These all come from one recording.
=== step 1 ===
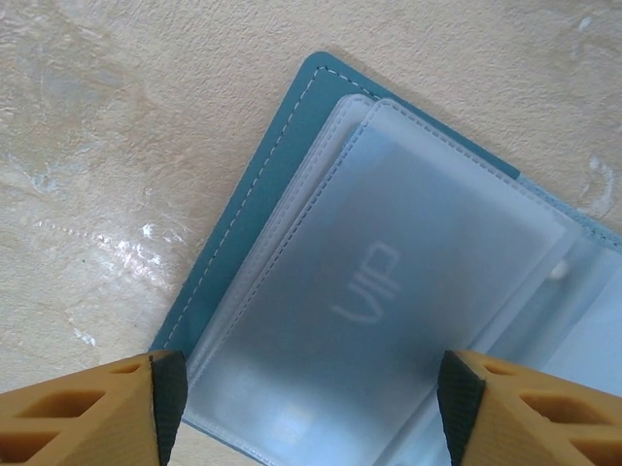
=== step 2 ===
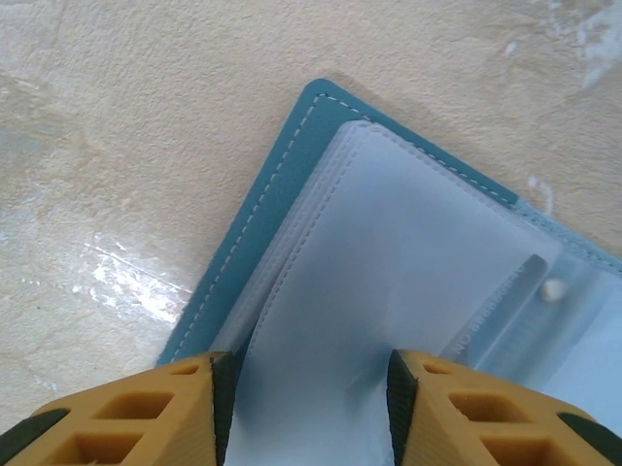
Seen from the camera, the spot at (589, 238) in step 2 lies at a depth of 10.0 centimeters.
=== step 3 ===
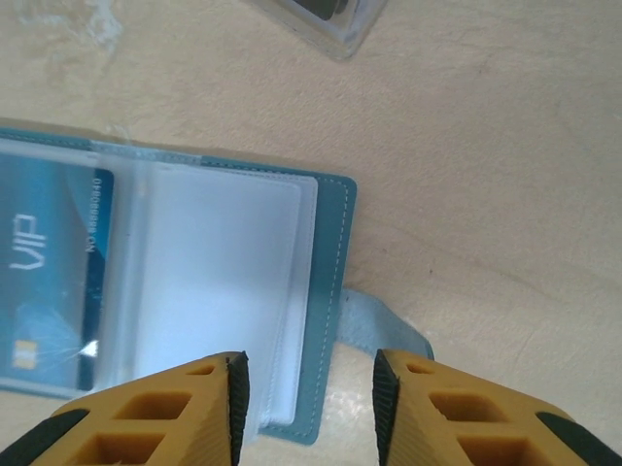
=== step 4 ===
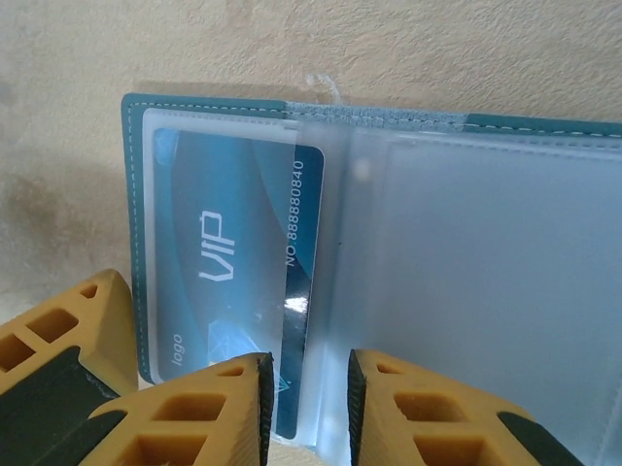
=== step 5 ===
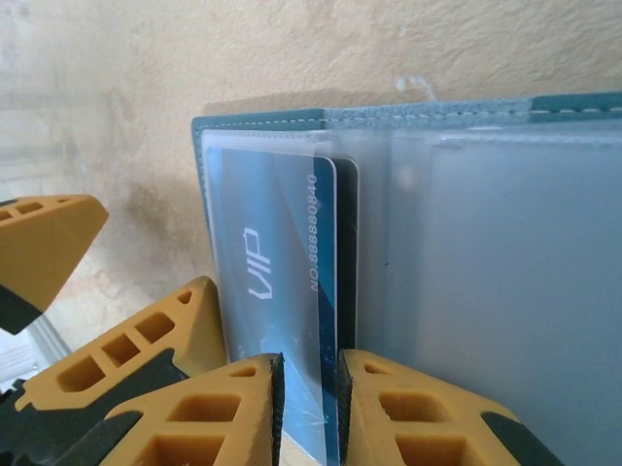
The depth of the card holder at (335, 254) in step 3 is 14.4 centimeters.
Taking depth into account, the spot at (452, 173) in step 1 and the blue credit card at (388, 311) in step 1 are 3.7 centimeters apart.
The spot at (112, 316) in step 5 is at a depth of 26.0 centimeters.
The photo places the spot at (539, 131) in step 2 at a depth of 9.6 centimeters.
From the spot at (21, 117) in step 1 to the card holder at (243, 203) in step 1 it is 6.3 centimeters.
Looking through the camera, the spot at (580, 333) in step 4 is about 8.3 centimeters away.
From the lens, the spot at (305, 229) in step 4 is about 9.6 centimeters away.
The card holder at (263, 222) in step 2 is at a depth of 9.7 centimeters.
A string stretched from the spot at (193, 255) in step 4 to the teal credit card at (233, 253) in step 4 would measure 1.5 centimeters.
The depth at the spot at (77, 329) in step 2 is 10.7 centimeters.
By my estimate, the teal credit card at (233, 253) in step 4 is 10.7 centimeters from the camera.
